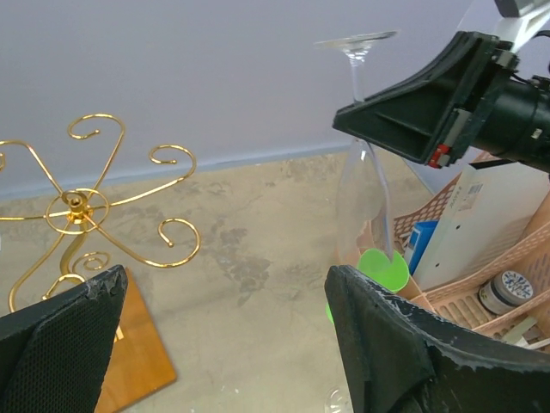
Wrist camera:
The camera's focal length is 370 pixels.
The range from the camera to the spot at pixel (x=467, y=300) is 76 centimeters.
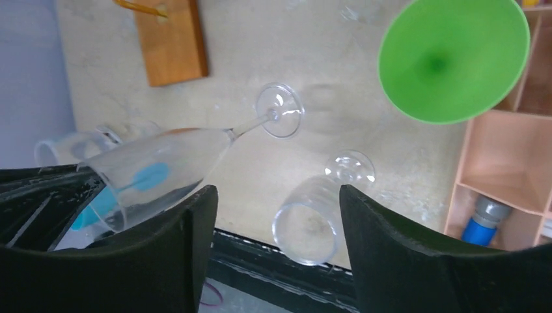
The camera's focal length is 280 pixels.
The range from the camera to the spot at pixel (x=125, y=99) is 56 centimeters.
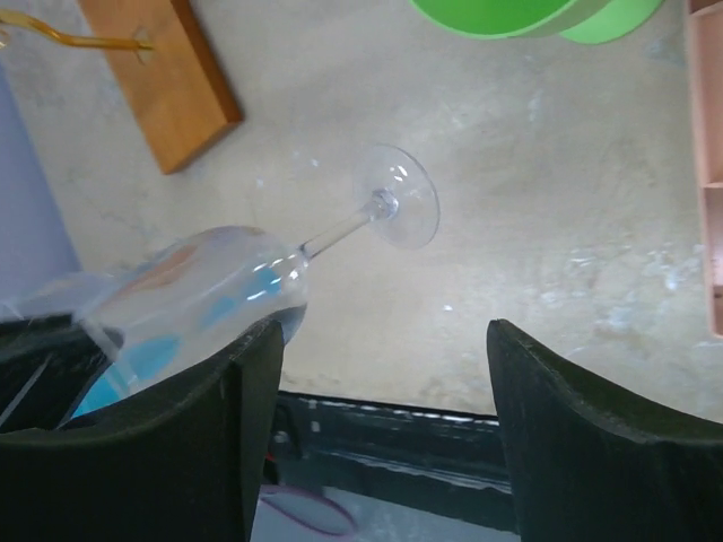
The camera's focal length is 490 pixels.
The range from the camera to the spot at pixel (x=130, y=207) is 60 centimeters.
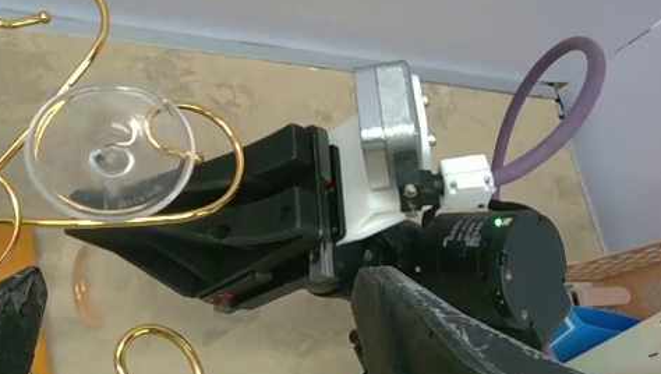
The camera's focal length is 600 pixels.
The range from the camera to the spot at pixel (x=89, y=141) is 24 centimeters.
